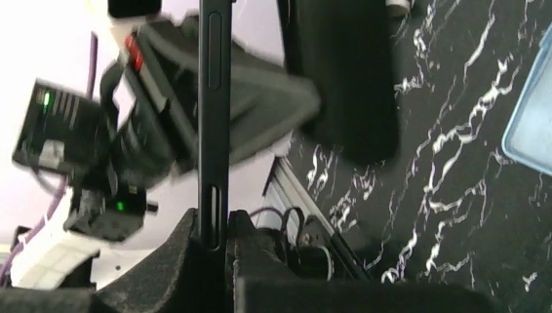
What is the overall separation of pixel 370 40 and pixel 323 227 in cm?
49.6

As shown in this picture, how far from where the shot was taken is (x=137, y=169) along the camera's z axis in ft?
0.98

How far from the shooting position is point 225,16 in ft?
0.33

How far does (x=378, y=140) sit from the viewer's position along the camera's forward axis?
0.19m

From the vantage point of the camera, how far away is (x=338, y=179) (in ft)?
2.07

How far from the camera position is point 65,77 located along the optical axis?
0.67 meters

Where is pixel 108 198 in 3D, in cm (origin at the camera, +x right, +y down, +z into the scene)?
(-13.4, 3.3, 32.8)

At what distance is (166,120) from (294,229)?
0.51m

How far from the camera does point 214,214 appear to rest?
10.9 centimetres

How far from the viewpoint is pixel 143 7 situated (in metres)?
0.27

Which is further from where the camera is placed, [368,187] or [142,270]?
[368,187]

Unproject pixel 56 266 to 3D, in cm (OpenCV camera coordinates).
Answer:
(-24.4, 12.2, 44.5)

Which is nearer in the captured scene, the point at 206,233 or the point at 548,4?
the point at 206,233

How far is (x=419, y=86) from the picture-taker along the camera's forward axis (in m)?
0.49

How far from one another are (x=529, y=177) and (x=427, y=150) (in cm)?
12.1

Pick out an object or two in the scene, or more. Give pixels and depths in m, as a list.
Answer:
- phone (216, 76): 0.104 m

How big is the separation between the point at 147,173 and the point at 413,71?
0.35 m

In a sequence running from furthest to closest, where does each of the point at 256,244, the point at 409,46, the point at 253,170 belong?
1. the point at 253,170
2. the point at 409,46
3. the point at 256,244
